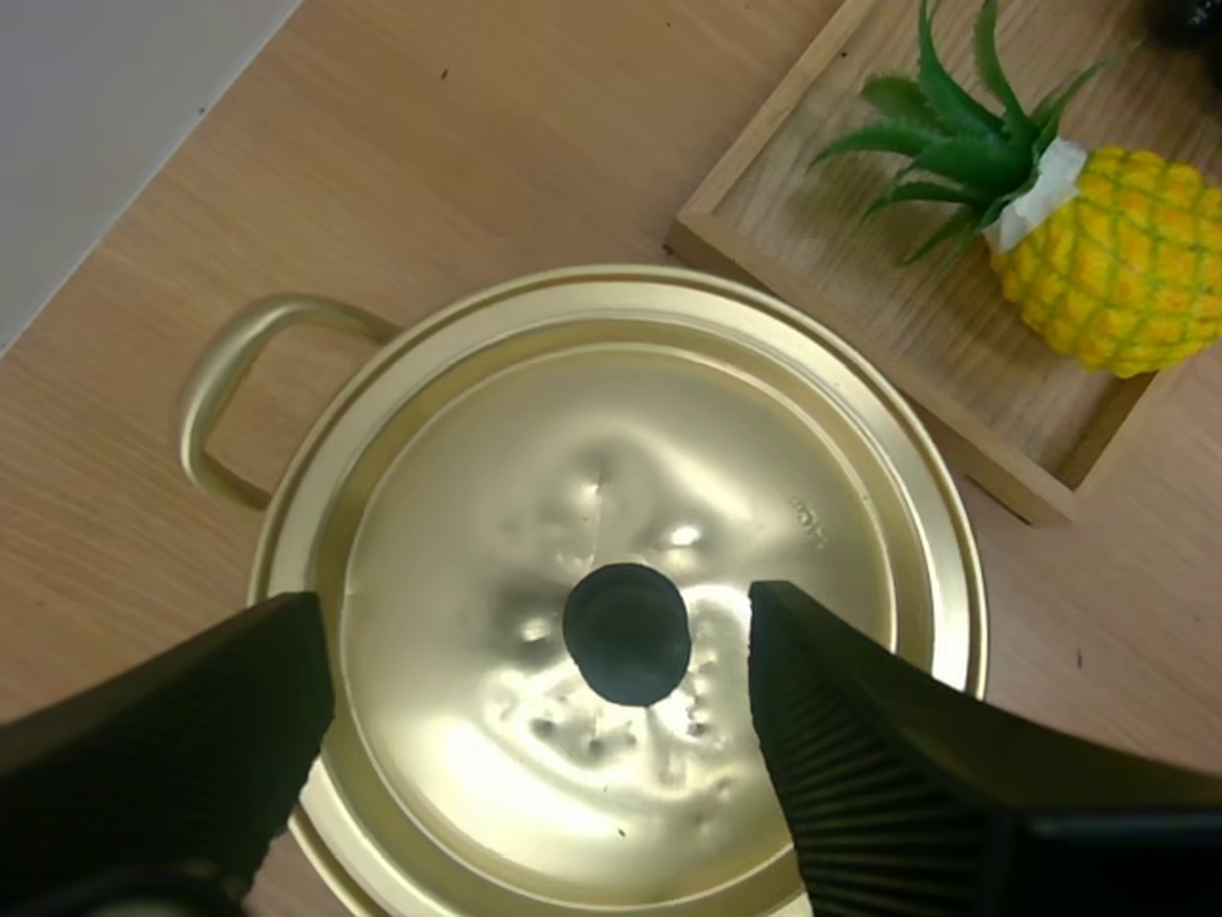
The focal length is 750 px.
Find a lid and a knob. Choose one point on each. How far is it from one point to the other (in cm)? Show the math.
Lid: at (476, 516), depth ≈ 17.2 cm
Knob: at (627, 635), depth ≈ 14.3 cm
Gap across the image ≈ 4.0 cm
Depth gap = 17.2 − 14.3 = 2.9 cm
Distance = √(gap across the image² + depth gap²) = √(4.0² + 2.9²) = 4.9 cm
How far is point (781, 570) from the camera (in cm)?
17.4
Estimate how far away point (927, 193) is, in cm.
21.9
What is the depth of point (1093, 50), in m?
0.261
